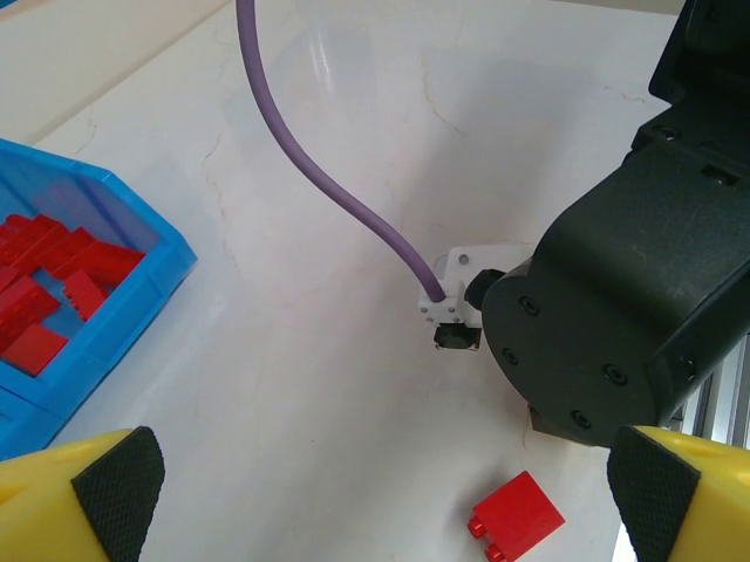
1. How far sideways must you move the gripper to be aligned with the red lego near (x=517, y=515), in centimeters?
Right by 7.4 centimeters
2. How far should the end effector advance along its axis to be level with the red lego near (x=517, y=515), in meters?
0.099 meters
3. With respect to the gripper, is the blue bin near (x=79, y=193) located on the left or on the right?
Left
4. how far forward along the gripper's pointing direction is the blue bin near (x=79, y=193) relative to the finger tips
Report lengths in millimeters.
287 millimeters
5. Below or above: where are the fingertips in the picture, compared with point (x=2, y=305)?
Below
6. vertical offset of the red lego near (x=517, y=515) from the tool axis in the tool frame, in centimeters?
Down by 15.0 centimeters
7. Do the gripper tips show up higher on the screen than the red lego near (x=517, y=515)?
Yes
